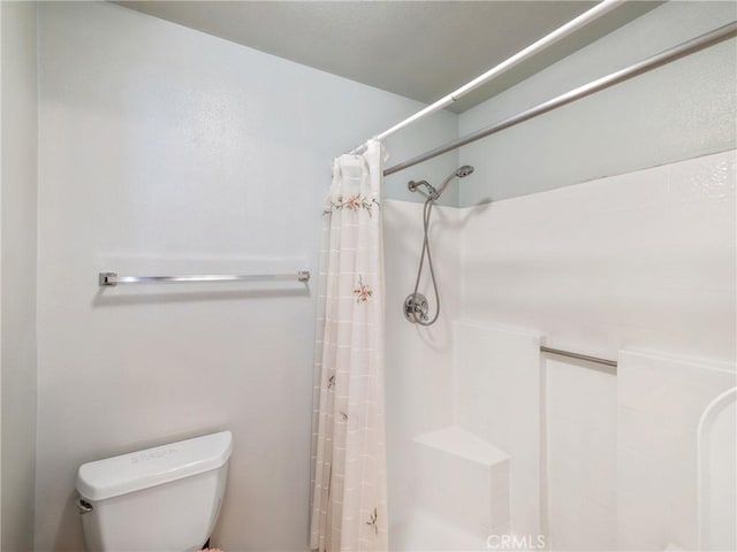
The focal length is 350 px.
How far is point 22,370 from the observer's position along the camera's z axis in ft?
3.31

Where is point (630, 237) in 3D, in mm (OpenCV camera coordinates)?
(999, -147, 1316)

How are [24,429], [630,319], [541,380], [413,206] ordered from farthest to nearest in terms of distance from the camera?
[413,206]
[541,380]
[630,319]
[24,429]

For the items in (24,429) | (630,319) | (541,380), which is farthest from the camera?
(541,380)

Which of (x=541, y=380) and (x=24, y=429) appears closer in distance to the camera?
(x=24, y=429)

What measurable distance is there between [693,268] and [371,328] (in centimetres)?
111

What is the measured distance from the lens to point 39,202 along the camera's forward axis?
3.70 feet

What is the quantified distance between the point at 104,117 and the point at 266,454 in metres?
1.45

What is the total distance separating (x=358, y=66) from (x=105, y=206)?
121cm

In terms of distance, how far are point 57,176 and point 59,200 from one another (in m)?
0.08

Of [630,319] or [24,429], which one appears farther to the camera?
[630,319]

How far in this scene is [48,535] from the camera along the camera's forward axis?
1141 millimetres

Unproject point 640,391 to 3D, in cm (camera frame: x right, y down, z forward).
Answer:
(96, 41, 122)

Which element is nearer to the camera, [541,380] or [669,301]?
[669,301]

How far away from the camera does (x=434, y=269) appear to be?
1.92 m

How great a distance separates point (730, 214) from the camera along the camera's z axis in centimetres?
108

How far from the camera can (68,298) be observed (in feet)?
3.83

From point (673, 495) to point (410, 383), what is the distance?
3.46 ft

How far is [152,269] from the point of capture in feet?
4.24

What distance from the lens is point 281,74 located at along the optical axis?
1546mm

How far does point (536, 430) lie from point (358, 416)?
847 mm

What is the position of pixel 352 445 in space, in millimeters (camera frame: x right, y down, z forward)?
(-59, 639, 1299)

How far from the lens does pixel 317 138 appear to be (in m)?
1.61
